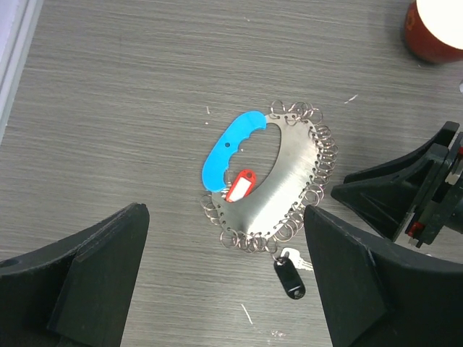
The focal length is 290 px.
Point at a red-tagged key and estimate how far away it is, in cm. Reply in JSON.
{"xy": [243, 184], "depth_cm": 33.1}
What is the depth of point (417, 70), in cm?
38.0
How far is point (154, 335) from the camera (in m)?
0.301
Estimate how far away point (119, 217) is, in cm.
11.8
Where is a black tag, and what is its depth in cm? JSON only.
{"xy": [290, 278], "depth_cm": 31.5}
